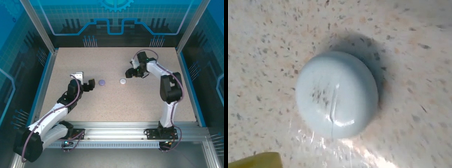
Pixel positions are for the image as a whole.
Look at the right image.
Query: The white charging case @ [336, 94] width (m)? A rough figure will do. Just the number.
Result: 0.05
